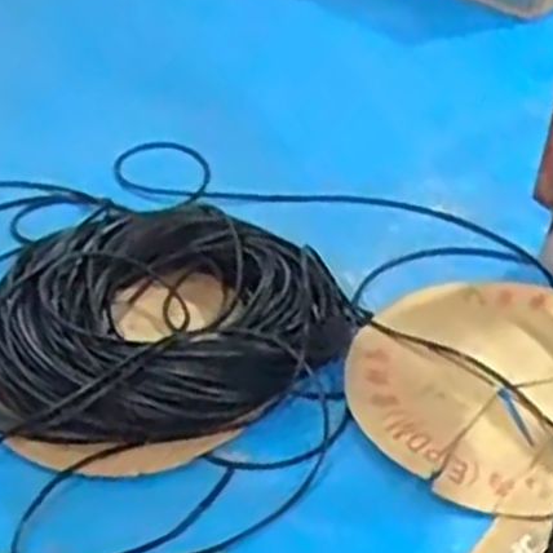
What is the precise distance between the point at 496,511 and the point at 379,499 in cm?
15.7

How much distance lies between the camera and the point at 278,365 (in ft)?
4.535

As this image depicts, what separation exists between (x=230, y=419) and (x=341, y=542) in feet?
0.765

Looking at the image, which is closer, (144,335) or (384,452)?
(384,452)

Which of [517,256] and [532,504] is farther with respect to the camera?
[517,256]

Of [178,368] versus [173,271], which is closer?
[178,368]

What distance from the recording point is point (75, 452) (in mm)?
1291

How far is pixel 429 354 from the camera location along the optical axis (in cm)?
145.9

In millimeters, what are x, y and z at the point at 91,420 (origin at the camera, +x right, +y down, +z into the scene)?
(-258, 199, 1292)

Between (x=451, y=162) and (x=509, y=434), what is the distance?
763 mm

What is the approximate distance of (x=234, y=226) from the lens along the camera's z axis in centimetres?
155.5

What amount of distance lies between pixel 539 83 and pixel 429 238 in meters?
0.571

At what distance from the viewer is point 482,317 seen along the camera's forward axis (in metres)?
1.553

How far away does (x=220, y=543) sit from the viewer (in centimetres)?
121.9

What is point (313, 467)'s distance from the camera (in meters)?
1.316

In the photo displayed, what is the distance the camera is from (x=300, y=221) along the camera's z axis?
169.4 centimetres

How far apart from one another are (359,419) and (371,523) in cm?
16.4

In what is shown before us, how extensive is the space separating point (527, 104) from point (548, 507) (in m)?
1.095

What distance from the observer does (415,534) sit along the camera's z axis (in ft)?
4.077

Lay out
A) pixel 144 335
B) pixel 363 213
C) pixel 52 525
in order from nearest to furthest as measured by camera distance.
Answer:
pixel 52 525 < pixel 144 335 < pixel 363 213

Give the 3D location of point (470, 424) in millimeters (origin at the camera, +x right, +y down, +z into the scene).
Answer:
(279, 213, 1361)

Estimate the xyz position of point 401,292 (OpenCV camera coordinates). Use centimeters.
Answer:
(20.3, 2.9, 157.8)

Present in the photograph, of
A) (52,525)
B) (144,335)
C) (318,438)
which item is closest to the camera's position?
(52,525)
